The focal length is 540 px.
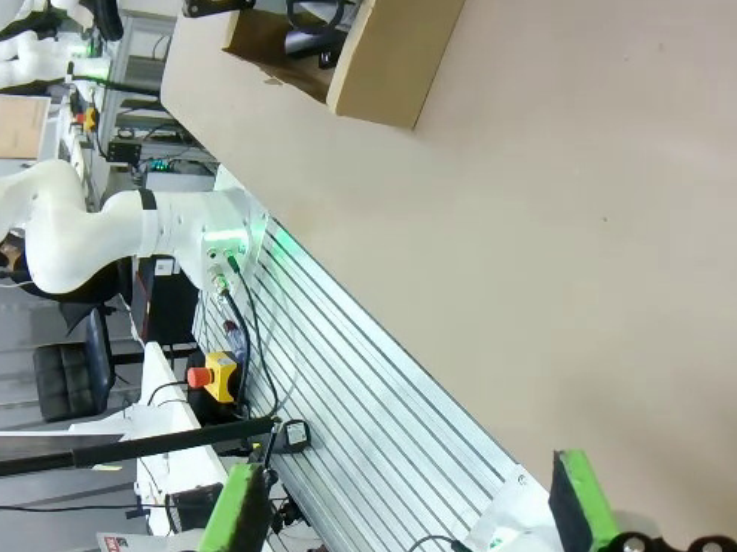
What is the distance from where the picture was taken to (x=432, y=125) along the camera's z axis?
0.42m

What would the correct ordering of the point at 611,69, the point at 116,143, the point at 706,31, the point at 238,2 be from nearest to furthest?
the point at 706,31 < the point at 611,69 < the point at 238,2 < the point at 116,143

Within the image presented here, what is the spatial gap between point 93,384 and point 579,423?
3.07m

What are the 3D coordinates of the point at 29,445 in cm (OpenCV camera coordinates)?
(-56.7, 27.0, 74.0)

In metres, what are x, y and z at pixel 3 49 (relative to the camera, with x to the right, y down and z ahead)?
(-1.427, -0.914, 1.650)

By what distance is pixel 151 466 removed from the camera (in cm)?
120.7

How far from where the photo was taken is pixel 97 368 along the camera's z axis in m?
2.70

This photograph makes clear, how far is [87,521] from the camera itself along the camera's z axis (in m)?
2.83

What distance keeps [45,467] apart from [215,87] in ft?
1.89

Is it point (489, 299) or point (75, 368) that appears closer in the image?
point (489, 299)

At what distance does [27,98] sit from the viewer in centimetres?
245.0

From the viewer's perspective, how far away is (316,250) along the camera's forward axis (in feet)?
1.83

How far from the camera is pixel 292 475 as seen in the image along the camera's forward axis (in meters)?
0.88

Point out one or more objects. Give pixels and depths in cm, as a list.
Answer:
- box (356, 30): 36.4 cm

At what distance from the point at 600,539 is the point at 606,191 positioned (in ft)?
0.87

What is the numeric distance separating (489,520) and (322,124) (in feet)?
1.51

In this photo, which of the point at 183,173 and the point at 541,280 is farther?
the point at 183,173

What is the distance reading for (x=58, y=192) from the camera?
748 mm
